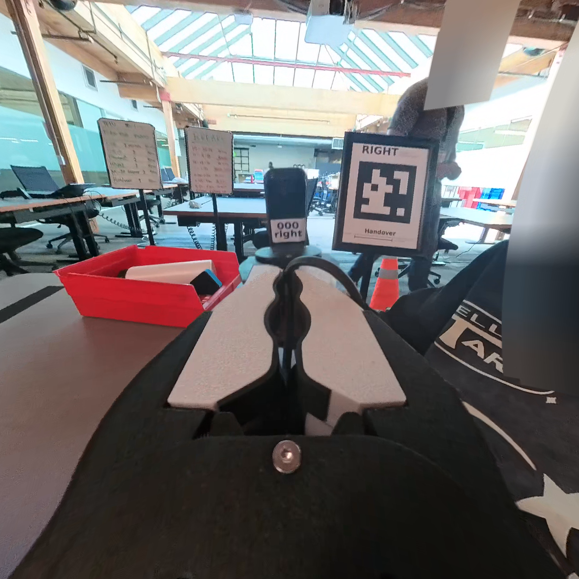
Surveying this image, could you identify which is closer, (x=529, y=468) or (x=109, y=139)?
(x=529, y=468)

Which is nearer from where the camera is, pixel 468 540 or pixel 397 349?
pixel 468 540

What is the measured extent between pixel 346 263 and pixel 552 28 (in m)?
4.16

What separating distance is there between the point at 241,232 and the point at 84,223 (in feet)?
6.05

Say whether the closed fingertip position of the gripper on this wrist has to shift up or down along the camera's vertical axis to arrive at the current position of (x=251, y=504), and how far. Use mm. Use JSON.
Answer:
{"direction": "down", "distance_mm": 48}

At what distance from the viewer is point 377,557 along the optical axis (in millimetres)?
38

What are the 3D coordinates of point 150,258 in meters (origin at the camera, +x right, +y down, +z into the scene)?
(-0.369, -0.083, 0.647)

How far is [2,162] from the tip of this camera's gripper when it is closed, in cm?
632.2

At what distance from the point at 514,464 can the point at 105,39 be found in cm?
692.2

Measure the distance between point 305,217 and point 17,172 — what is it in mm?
4305

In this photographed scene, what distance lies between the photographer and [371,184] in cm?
63.9

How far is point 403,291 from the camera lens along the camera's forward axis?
2.35 meters

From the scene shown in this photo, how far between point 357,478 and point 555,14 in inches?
232.33

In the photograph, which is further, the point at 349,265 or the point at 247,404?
the point at 349,265

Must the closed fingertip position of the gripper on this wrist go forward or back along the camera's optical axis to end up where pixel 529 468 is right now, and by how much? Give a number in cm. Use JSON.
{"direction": "forward", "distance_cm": 4.4}

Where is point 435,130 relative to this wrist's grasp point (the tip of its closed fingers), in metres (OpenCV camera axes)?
(0.612, -0.654, 0.872)

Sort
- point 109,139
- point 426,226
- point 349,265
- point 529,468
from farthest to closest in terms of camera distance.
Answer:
point 349,265, point 109,139, point 426,226, point 529,468

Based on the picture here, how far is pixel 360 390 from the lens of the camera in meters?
0.07

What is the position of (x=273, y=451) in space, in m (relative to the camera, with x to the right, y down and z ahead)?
(-0.003, 0.034, 0.051)

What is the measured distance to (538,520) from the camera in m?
0.17

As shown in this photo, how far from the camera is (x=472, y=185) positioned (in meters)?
4.82

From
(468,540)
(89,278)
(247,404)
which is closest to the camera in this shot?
(468,540)

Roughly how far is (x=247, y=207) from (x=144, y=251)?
1.50 metres

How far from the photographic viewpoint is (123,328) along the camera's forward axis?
0.47 meters

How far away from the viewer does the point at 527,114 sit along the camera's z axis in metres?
4.18

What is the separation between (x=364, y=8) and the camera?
121.88 inches

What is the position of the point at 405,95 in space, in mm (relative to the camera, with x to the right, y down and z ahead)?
(474, -797, 996)
